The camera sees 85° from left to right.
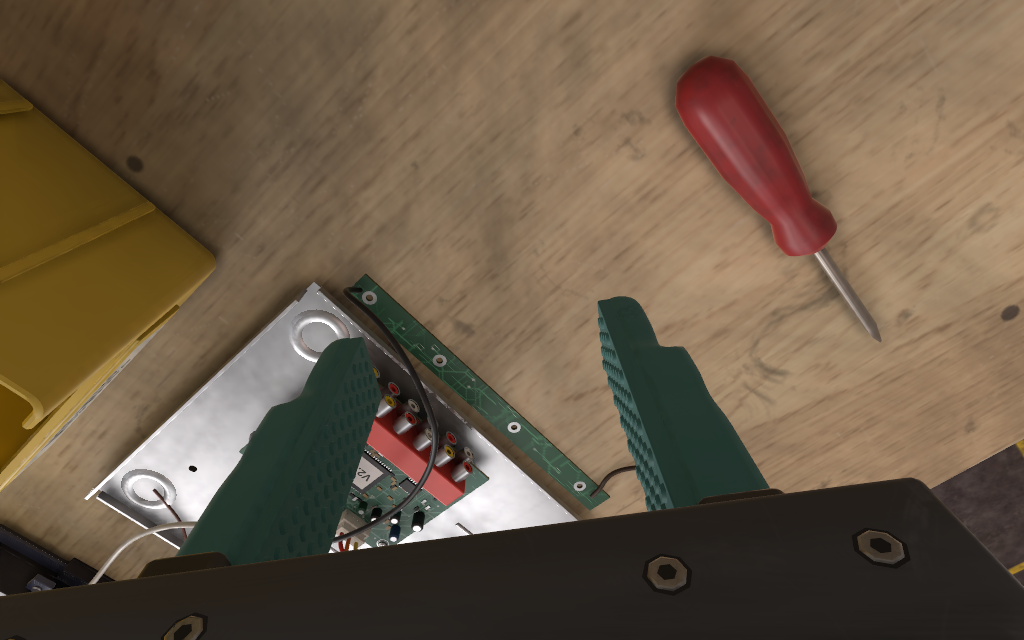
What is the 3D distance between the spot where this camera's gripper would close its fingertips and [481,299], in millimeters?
137

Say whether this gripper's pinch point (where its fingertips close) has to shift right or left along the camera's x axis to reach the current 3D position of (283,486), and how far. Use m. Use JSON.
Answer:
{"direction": "left", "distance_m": 0.033}

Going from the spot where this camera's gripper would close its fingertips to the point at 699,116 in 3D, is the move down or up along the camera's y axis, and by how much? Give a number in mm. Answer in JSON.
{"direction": "up", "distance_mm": 91}

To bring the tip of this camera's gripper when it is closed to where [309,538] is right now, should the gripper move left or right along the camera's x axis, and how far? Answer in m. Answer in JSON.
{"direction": "left", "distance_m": 0.030}

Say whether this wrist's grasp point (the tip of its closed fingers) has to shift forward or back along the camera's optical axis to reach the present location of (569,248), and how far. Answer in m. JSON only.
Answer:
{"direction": "forward", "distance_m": 0.124}

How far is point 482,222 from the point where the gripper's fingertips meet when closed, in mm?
130

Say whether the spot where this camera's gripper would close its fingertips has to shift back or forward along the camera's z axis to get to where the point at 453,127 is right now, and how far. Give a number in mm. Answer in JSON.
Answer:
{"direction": "forward", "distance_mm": 98}

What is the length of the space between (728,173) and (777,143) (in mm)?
22

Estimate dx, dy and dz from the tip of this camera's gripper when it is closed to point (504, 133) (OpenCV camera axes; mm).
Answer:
(4, -92, 100)

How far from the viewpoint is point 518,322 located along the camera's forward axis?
294 millimetres

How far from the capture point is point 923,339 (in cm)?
30.2

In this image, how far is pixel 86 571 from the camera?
366 millimetres

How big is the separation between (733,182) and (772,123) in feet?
0.090

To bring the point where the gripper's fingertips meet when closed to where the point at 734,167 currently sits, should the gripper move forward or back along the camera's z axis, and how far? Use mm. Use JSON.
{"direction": "forward", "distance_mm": 85}

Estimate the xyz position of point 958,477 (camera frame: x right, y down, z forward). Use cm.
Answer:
(121.5, 42.9, 152.8)

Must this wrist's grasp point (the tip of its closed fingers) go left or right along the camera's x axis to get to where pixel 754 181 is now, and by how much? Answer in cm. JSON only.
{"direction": "right", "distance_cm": 11.0}

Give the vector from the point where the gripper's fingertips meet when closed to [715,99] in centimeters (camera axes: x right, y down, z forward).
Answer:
(8.8, -9.5, 6.9)

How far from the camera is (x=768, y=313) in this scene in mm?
294

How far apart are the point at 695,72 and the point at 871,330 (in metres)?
0.160

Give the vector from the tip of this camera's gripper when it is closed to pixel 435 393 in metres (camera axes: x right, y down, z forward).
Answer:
(-0.034, 0.031, 0.150)
